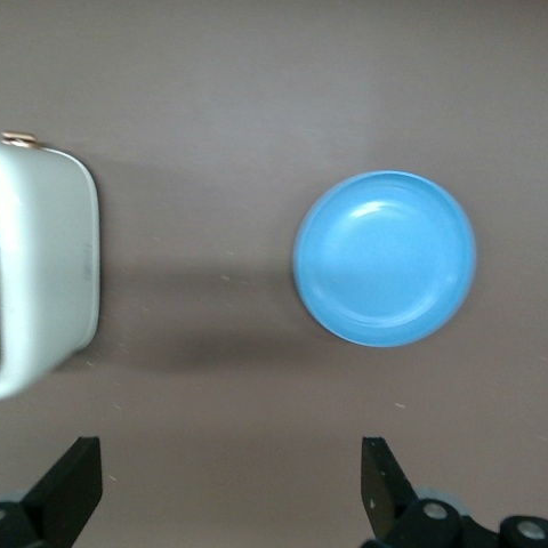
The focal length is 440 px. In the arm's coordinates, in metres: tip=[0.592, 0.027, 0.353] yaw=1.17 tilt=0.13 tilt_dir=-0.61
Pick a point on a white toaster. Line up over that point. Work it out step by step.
White toaster: at (40, 263)
Where the gripper would land: (260, 264)
Gap right in the image ≈ -0.184 m
Gap up in the image ≈ 0.032 m
Image right, in the arm's axes = (cos(yaw), sin(yaw)) = (cos(1.17), sin(1.17)) = (0.390, 0.921)
Image up, in the arm's axes = (-sin(yaw), cos(yaw)) = (-0.921, 0.390)
Move = gap right × image right + gap up × image up = -0.184 × (0.390, 0.921) + 0.032 × (-0.921, 0.390) = (-0.101, -0.157) m
Target = tip + move = (0.592, 0.027) + (-0.101, -0.157) = (0.491, -0.130) m
Length of the move = √((-0.101)² + (-0.157)²) = 0.187 m
Lined up already (within 0.02 m)? 0.187 ≥ 0.02, so no
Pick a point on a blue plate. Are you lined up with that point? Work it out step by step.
Blue plate: at (386, 258)
Where the gripper would land: (260, 264)
Gap right in the image ≈ 0.146 m
Gap up in the image ≈ 0.006 m
Image right, in the arm's axes = (cos(yaw), sin(yaw)) = (cos(1.17), sin(1.17)) = (0.390, 0.921)
Image up, in the arm's axes = (-sin(yaw), cos(yaw)) = (-0.921, 0.390)
Move = gap right × image right + gap up × image up = 0.146 × (0.390, 0.921) + 0.006 × (-0.921, 0.390) = (0.051, 0.137) m
Target = tip + move = (0.592, 0.027) + (0.051, 0.137) = (0.643, 0.164) m
Length of the move = √(0.051² + 0.137²) = 0.146 m
Lined up (within 0.02 m)? 0.146 ≥ 0.02, so no
